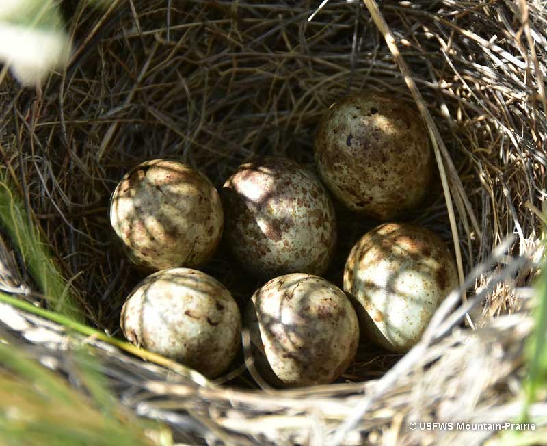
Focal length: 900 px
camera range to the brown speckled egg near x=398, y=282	12.8 centimeters.
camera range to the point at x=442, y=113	14.5 centimeters.
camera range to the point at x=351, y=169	13.7 centimeters.
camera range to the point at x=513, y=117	13.8 centimeters.
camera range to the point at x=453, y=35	14.2 centimeters.
